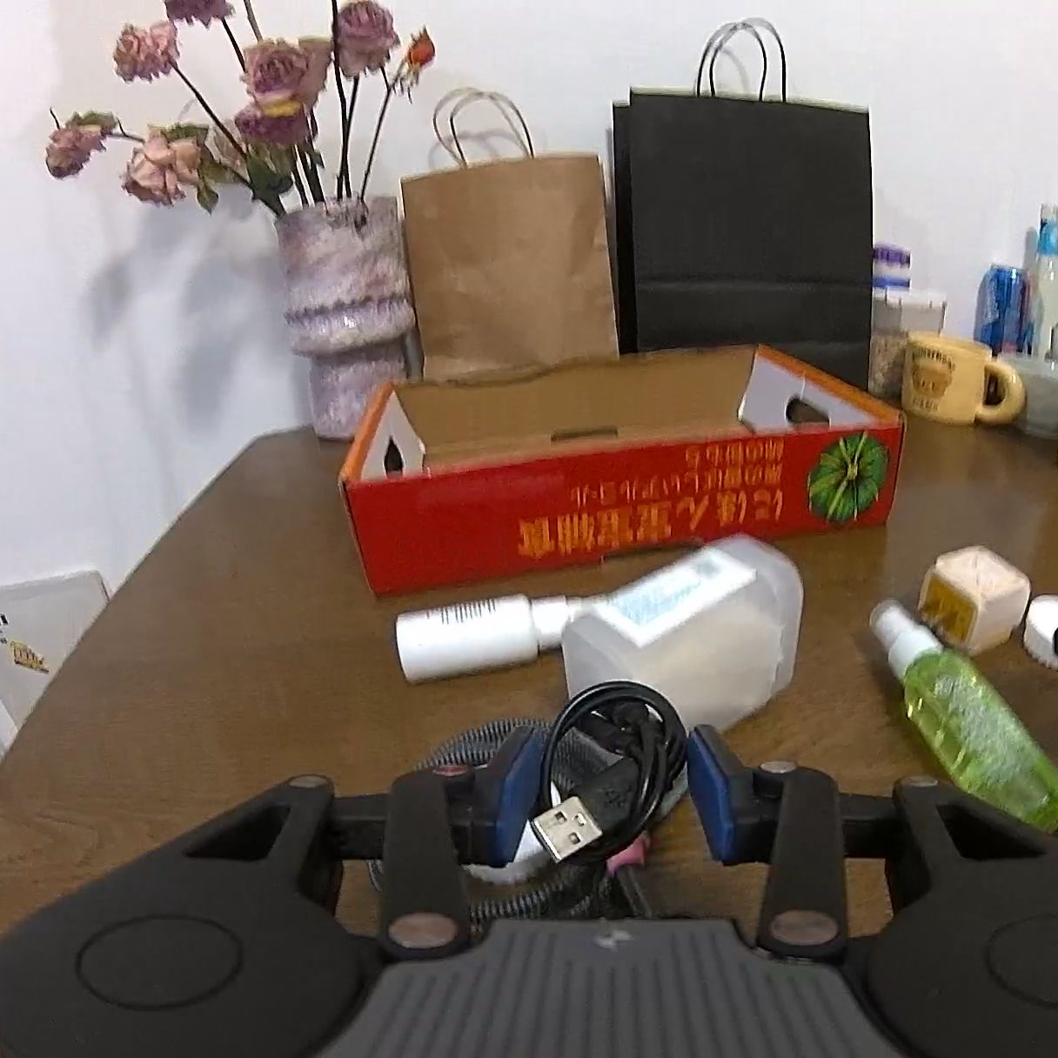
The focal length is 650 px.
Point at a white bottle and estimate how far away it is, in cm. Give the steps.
Position in the image: (464, 636)
Edge pixels: (494, 598), (506, 666)
Size in pixels = √((506 − 494)² + (666 − 598)²) = 69 px
Physical size ≈ 3.1 cm
Distance from the camera = focal length × physical size / size in pixels = 650 × 3.1 / 69 = 29.2 cm
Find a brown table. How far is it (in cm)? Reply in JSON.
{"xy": [229, 627], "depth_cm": 32.8}
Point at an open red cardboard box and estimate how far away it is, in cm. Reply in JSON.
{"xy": [620, 514], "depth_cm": 35.3}
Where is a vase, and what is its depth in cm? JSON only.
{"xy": [346, 305], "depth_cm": 52.8}
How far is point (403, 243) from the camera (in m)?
0.58
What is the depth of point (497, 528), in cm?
33.9
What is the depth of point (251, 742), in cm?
25.0
